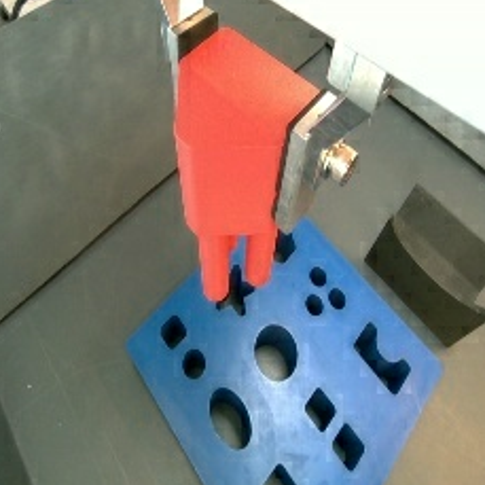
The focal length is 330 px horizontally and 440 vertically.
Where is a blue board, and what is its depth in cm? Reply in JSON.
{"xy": [354, 382], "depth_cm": 32.6}
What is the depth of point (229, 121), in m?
0.121
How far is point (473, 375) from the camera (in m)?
0.380
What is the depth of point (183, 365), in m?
0.333
